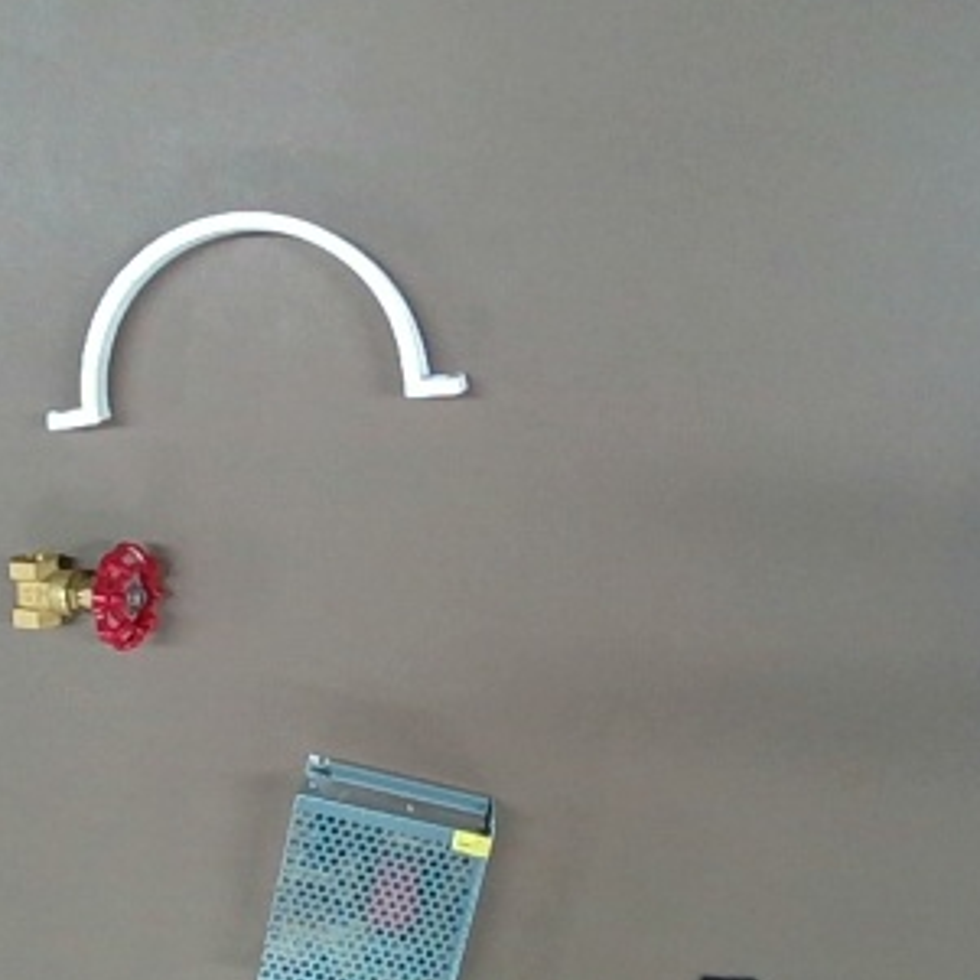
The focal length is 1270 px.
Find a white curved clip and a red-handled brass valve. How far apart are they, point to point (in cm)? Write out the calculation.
White curved clip: at (424, 385), depth: about 58.5 cm
Red-handled brass valve: at (125, 587), depth: about 60.6 cm
Offset in the image plane: about 17.1 cm
Depth offset = 60.6 - 58.5 = 2.1 cm
Straight-line distance = sqrt(offset in the image plane^2 + depth offset^2) = sqrt(17.1^2 + 2.1^2) = 17.2 cm
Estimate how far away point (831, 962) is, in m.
0.659
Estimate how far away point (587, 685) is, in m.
0.636
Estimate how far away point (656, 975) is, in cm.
66.7
